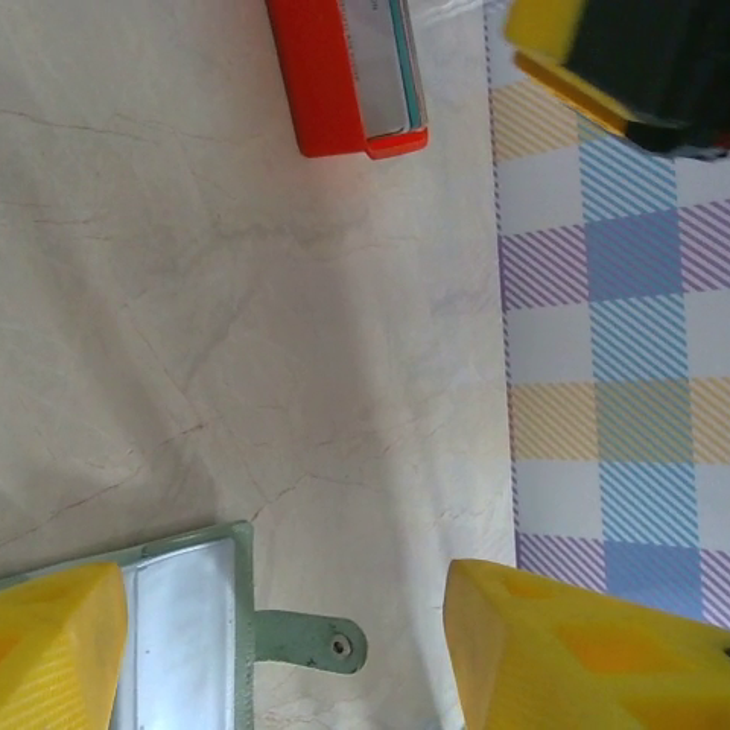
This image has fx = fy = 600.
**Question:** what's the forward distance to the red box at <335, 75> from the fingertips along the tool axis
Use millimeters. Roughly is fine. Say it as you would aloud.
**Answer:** two hundred forty-eight millimetres

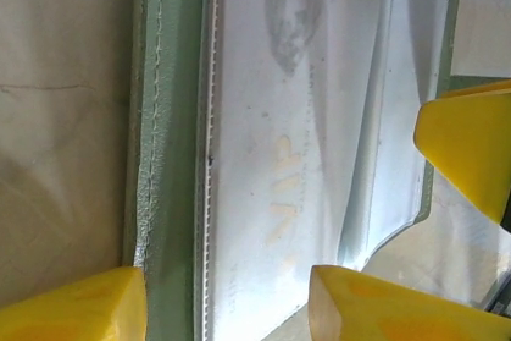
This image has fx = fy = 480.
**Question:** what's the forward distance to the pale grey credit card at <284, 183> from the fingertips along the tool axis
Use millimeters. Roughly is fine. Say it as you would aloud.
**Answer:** twenty-eight millimetres

